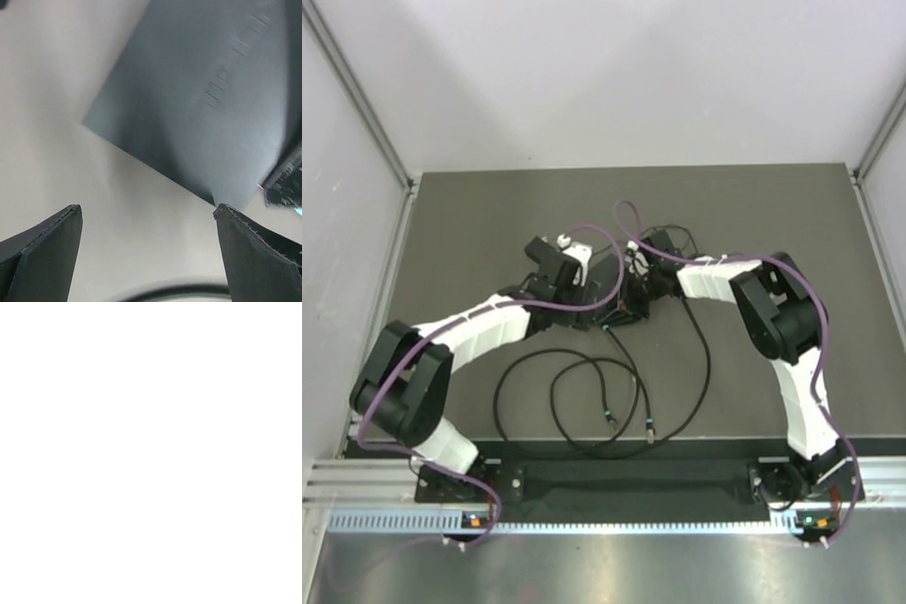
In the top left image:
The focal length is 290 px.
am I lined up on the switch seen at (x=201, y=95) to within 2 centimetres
No

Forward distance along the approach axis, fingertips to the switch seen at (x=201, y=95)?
1.8 inches

